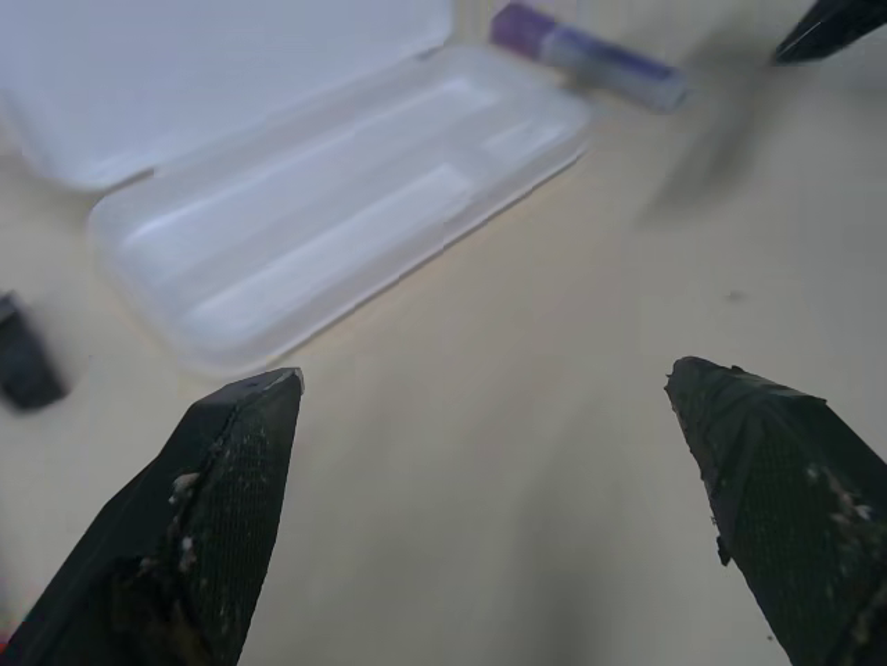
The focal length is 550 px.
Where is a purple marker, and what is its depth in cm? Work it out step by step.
Location: (524, 31)
Endpoints: (580, 79), (597, 39)
Size in pixels = sqrt((597 - 580)**2 + (79 - 39)**2) = 43 px
Actual size ~ 2.4 cm
Depth = focal length * actual size / size in pixels = 550 * 2.4 / 43 = 30.7 cm
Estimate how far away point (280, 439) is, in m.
0.090
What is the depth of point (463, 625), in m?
0.121
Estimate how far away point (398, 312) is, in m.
0.192
